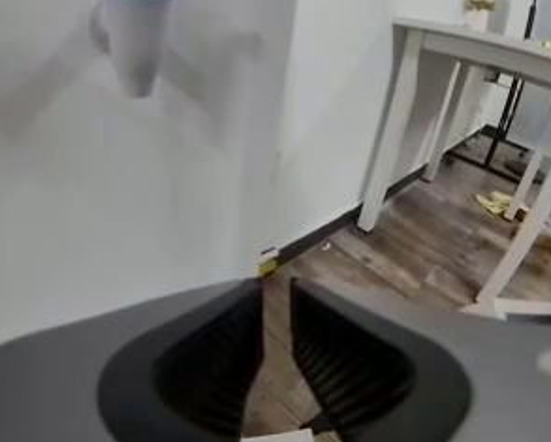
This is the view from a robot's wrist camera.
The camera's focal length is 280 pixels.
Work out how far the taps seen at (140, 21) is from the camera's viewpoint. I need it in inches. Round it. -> 3in.
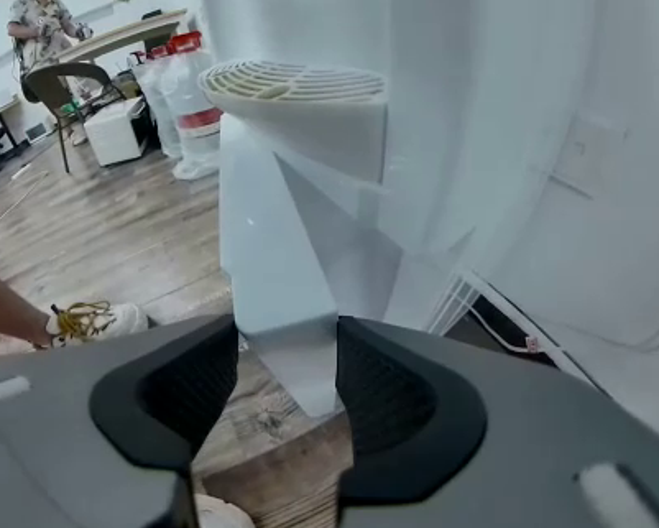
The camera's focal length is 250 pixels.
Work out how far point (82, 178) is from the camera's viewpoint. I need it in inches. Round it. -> 36in.
